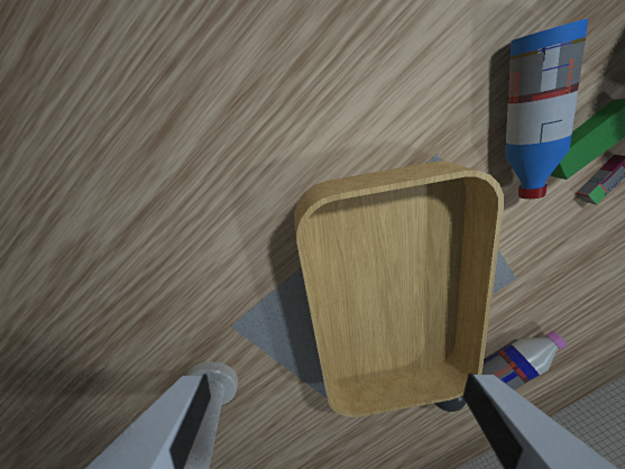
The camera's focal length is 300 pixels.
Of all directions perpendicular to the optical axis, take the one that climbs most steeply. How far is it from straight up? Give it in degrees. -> 69°
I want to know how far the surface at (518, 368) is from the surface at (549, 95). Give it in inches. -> 16.5 inches
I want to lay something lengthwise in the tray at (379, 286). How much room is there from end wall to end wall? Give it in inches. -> 14.2 inches
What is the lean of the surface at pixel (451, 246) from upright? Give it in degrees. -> 90°
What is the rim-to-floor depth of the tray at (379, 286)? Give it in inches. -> 2.7 inches
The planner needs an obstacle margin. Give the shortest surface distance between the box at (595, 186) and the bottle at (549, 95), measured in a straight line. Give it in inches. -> 3.2 inches
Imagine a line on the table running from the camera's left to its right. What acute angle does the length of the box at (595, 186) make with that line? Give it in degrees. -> 55°
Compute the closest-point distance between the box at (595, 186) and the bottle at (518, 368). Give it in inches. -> 8.7 inches
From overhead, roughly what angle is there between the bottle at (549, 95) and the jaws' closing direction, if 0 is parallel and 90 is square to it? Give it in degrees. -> 77°
